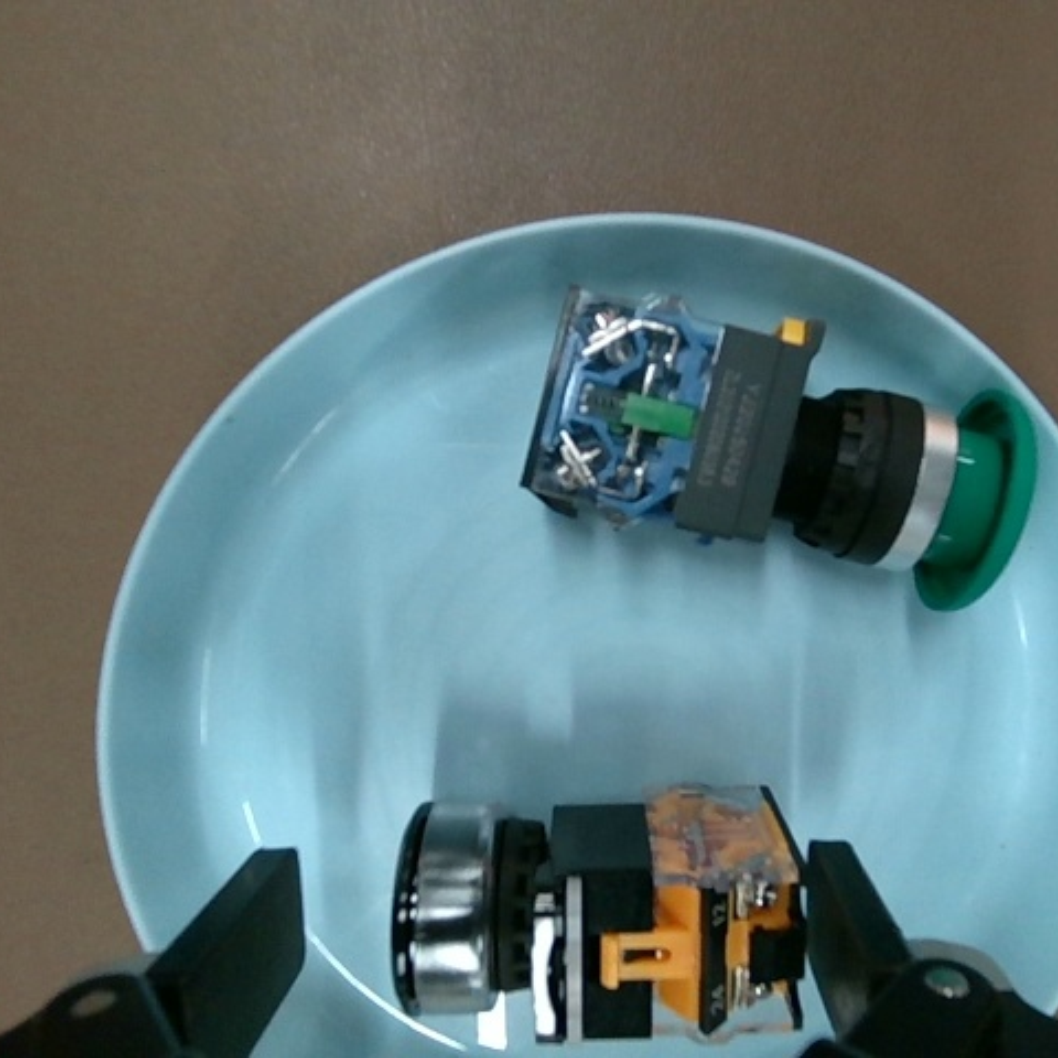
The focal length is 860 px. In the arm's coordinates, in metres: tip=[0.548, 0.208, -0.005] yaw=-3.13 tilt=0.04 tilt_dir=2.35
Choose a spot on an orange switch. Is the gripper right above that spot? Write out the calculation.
Orange switch: at (607, 915)
Where the gripper would land: (559, 861)
Error right in the picture ≈ 0.009 m
Error up in the picture ≈ 0.005 m (measured in the arm's xy plane; from this camera angle, the point appears below the landing spot)
Picture right, in the arm's axes = (cos(yaw), sin(yaw)) = (cos(-3.13), sin(-3.13)) = (-1.000, -0.012)
Picture up, in the arm's axes = (-sin(yaw), cos(yaw)) = (0.012, -1.000)
Move = error right × picture right + error up × picture up = 0.009 × (-1.000, -0.012) + 0.005 × (0.012, -1.000) = (-0.009, -0.005) m
New position = tip + move = (0.548, 0.208) + (-0.009, -0.005) = (0.539, 0.203) m
Distance to move = √((-0.009)² + (-0.005)²) = 0.010 m
Lined up (within 0.02 m)? 0.010 < 0.02, so yes
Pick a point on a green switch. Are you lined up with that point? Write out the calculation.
Green switch: at (774, 452)
Where the gripper would land: (559, 861)
Error right in the picture ≈ 0.037 m
Error up in the picture ≈ 0.078 m
Picture right, in the arm's axes = (cos(yaw), sin(yaw)) = (cos(-3.13), sin(-3.13)) = (-1.000, -0.012)
Picture up, in the arm's axes = (-sin(yaw), cos(yaw)) = (0.012, -1.000)
Move = error right × picture right + error up × picture up = 0.037 × (-1.000, -0.012) + 0.078 × (0.012, -1.000) = (-0.036, -0.078) m
New position = tip + move = (0.548, 0.208) + (-0.036, -0.078) = (0.512, 0.130) m
Distance to move = √((-0.036)² + (-0.078)²) = 0.086 m
Lined up (within 0.02 m)? 0.086 ≥ 0.02, so no
